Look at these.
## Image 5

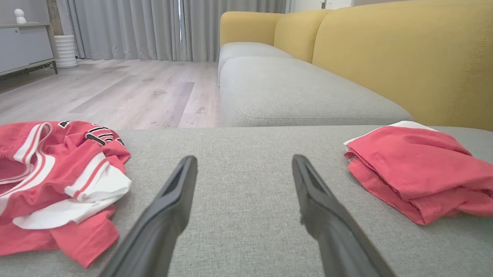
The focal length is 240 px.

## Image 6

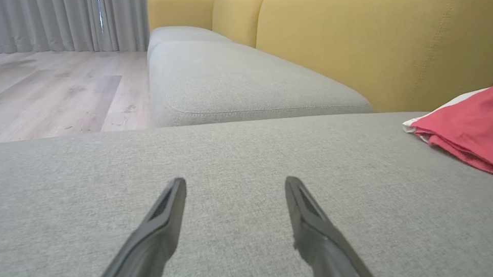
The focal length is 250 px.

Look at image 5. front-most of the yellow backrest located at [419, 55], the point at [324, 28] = The yellow backrest located at [419, 55].
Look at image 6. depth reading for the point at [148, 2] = 2437 millimeters.
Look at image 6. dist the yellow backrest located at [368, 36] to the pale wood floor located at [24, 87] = 2051 millimeters.
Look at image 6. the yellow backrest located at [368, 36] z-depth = 763 millimeters.
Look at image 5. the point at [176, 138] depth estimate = 400 millimeters.
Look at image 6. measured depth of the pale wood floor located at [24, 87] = 1628 millimeters.
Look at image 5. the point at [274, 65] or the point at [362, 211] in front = The point at [362, 211].
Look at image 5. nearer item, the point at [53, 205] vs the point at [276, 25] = The point at [53, 205].
